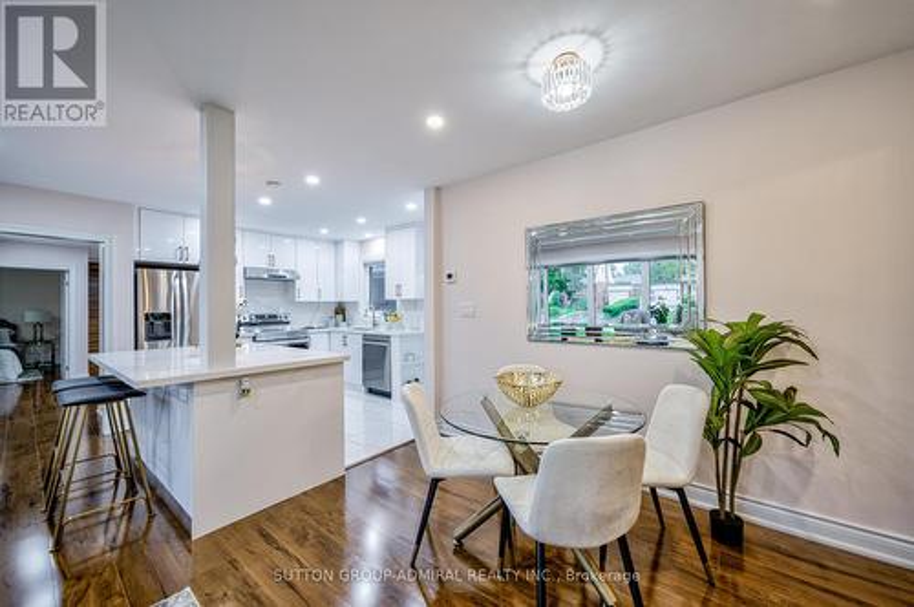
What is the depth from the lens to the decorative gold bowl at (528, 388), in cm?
204.7
